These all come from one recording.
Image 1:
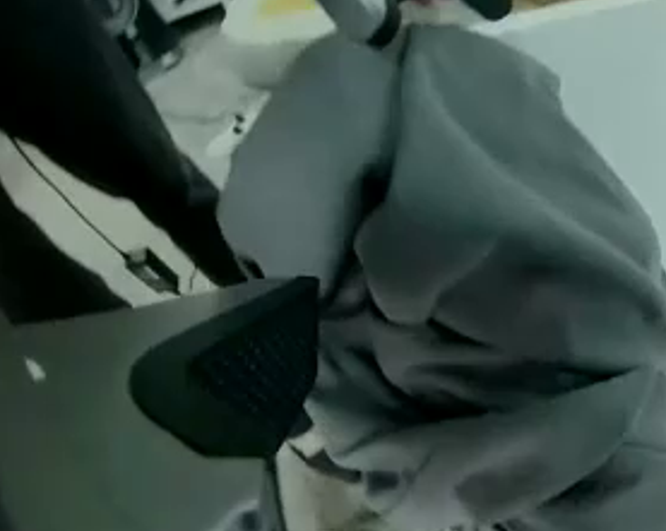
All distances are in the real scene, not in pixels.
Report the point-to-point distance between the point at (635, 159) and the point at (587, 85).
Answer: Close to 0.158m.
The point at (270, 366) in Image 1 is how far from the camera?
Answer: Estimated at 0.113m.
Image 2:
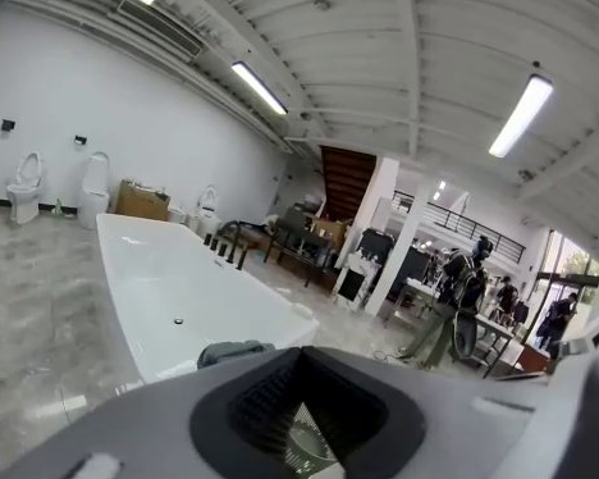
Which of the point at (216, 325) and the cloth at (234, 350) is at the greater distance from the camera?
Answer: That would be the point at (216, 325).
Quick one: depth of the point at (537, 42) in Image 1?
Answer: Its depth is about 0.253m.
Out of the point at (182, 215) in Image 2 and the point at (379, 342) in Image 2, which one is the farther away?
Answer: The point at (182, 215) in Image 2 is the more distant one.
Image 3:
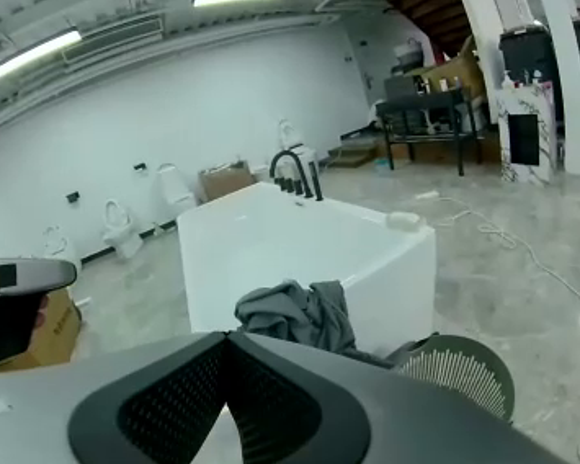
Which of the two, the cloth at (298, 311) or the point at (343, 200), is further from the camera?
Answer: The point at (343, 200), by depth.
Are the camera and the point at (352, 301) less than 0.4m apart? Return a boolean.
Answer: False
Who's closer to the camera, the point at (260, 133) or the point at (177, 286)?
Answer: The point at (177, 286) is nearer.
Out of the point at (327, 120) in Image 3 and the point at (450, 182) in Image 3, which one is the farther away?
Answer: The point at (327, 120) in Image 3, I'd say.
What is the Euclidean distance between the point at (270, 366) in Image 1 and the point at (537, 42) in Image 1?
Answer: Approximately 0.331m.
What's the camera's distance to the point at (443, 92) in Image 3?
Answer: That's 2.074m.
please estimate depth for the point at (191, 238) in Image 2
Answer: I'd say 1.352m.
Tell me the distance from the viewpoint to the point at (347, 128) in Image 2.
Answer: Roughly 3.177m from the viewpoint.
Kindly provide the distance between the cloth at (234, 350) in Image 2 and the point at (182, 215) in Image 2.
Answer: Roughly 3.030m in a straight line.
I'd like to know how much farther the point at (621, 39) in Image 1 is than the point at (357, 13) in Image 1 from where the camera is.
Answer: The gap is 0.124m.
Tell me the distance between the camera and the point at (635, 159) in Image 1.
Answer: Maybe 0.350m.
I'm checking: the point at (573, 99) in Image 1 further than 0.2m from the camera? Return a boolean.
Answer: True
